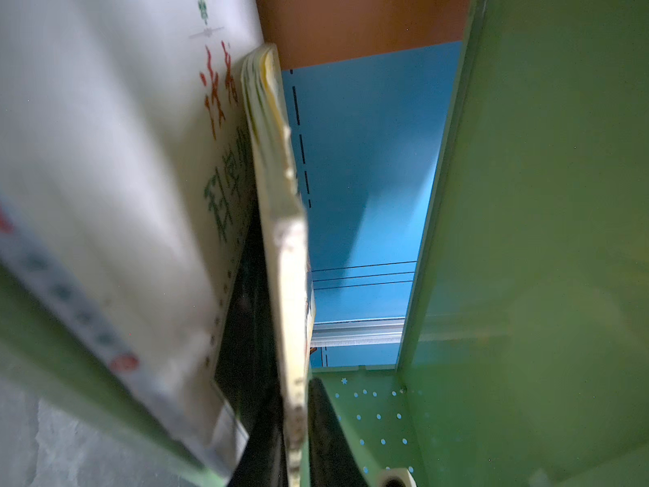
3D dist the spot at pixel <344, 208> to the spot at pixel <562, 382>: 0.263 m
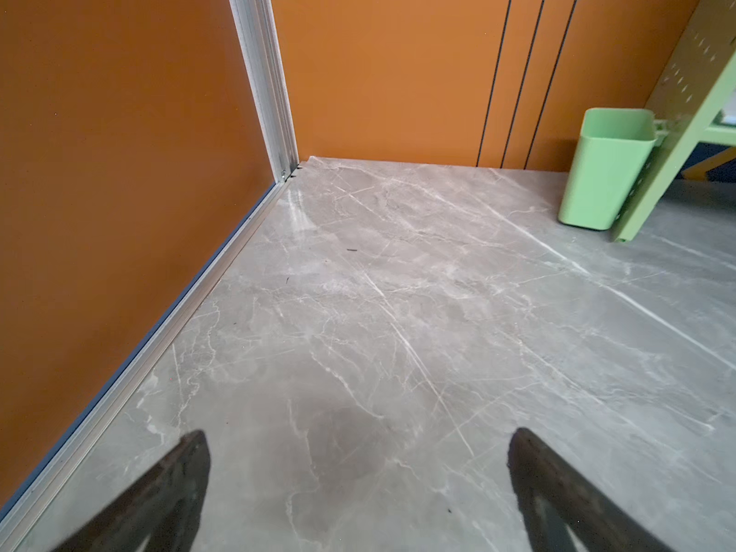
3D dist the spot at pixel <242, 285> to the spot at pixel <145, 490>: 0.287 m
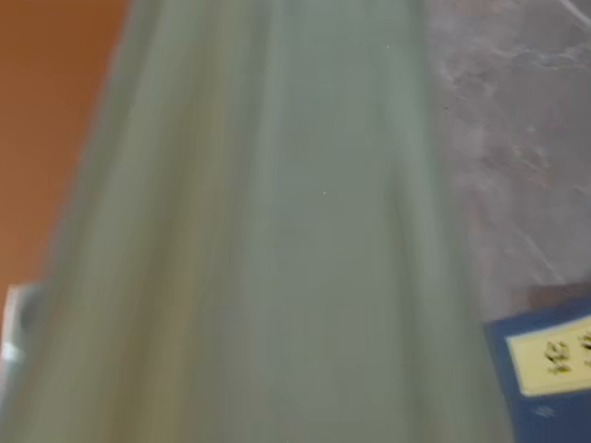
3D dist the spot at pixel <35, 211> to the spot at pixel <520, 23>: 0.548 m
